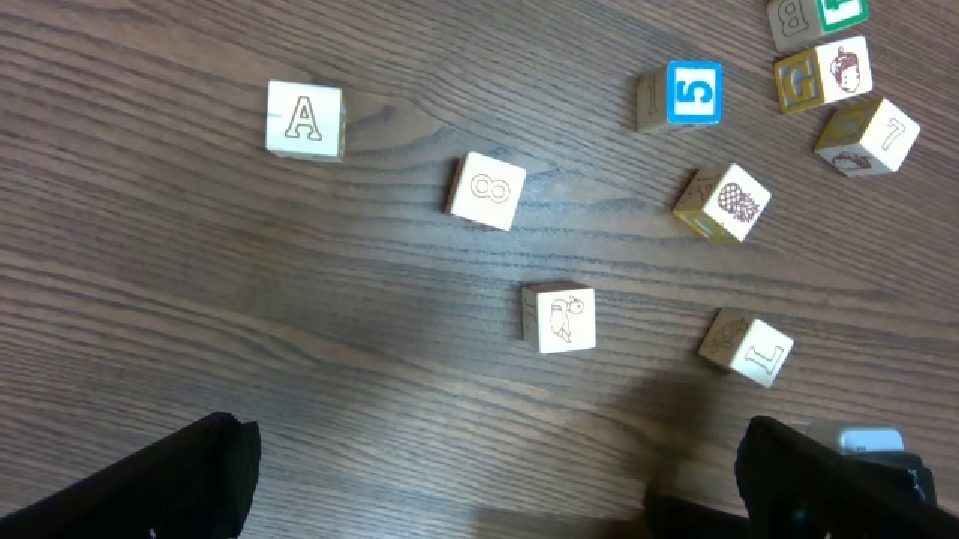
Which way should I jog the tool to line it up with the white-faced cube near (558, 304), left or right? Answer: My answer: right.
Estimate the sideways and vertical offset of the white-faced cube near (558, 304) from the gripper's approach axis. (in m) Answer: The gripper should go 0.038 metres right and 0.047 metres down.
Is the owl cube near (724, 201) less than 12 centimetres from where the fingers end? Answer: no
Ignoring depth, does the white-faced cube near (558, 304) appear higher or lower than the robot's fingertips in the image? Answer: In the image, the white-faced cube near (558, 304) appears higher than the robot's fingertips.
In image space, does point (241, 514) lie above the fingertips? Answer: No.
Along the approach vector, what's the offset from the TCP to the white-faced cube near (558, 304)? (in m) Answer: Roughly 0.136 metres.
